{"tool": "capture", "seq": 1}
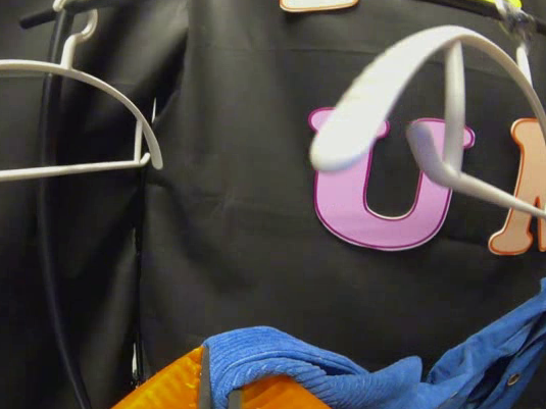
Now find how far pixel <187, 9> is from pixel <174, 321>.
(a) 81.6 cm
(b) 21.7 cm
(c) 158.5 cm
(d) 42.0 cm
(a) 81.6 cm
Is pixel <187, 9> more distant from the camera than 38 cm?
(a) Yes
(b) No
(a) Yes
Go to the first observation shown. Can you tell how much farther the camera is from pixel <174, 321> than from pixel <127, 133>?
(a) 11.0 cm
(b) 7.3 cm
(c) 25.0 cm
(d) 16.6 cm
(a) 11.0 cm
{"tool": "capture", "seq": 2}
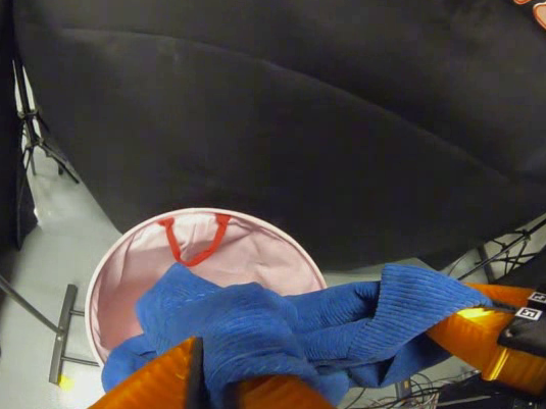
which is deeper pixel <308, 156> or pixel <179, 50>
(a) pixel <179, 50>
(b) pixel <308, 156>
(b) pixel <308, 156>
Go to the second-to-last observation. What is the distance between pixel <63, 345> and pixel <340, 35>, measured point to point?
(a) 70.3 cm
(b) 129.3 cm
(a) 70.3 cm
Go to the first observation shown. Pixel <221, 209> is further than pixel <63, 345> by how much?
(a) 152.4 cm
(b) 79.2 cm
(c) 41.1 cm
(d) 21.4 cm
(c) 41.1 cm
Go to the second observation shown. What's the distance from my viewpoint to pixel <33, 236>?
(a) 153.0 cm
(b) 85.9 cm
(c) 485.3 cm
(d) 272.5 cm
(b) 85.9 cm
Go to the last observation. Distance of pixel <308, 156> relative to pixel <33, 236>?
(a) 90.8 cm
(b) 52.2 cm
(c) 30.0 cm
(a) 90.8 cm
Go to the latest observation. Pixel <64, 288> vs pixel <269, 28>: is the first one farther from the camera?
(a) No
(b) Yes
(b) Yes
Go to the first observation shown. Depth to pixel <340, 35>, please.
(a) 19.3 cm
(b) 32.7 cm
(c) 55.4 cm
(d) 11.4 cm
(c) 55.4 cm
